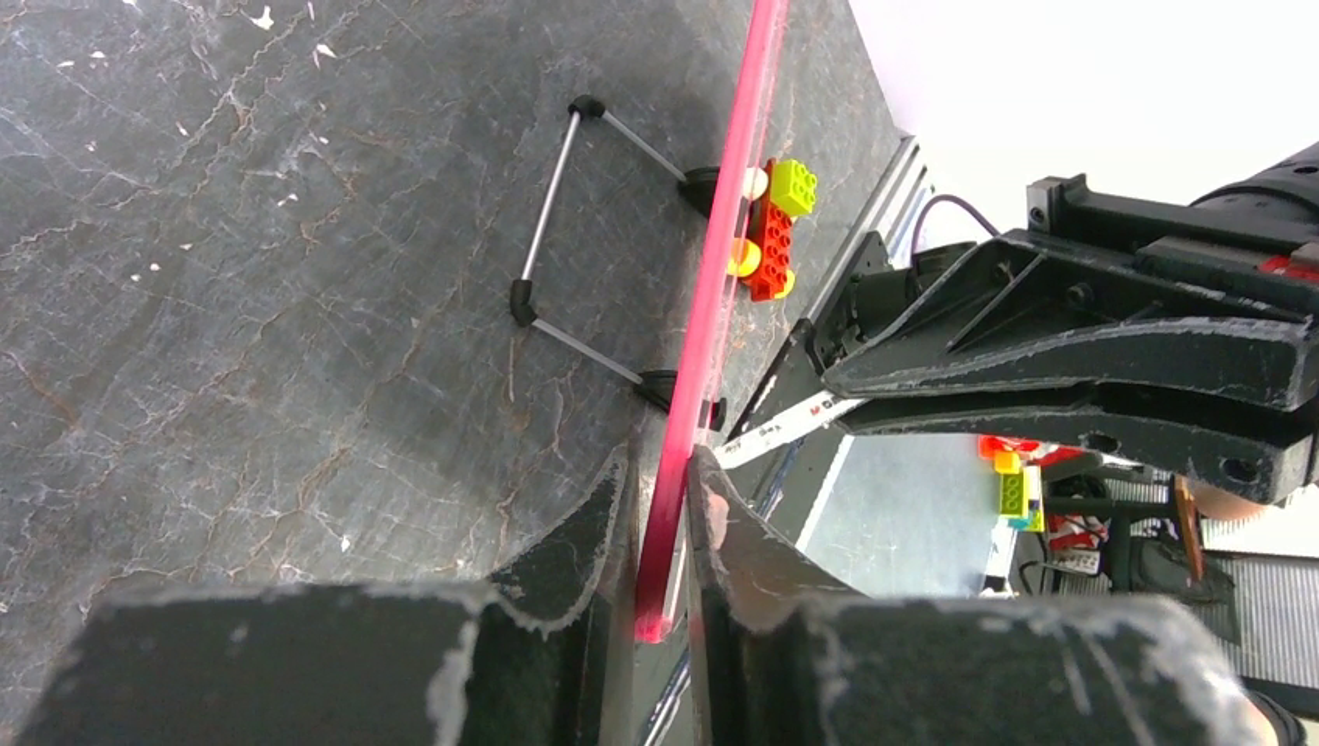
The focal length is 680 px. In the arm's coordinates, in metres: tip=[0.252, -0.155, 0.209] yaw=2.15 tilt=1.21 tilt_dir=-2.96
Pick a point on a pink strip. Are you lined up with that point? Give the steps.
Pink strip: pixel (702, 356)
Spot straight below the gripper: (329, 469)
Offset right in the image: about -0.002 m
Offset up in the image: about 0.021 m
Image right, in the arm's axes = (cos(yaw), sin(yaw)) = (cos(2.15), sin(2.15)) = (-0.547, 0.837)
Image up, in the arm's axes = (-sin(yaw), cos(yaw)) = (-0.837, -0.547)
Move = offset right * image right + offset up * image up = -0.002 * (-0.547, 0.837) + 0.021 * (-0.837, -0.547) = (-0.016, -0.013) m
New position = tip + move = (0.252, -0.155) + (-0.016, -0.013) = (0.236, -0.168) m
Length of the move = sqrt((-0.016)^2 + (-0.013)^2) = 0.021 m
Lined up (within 0.02 m)? 0.021 >= 0.02, so no
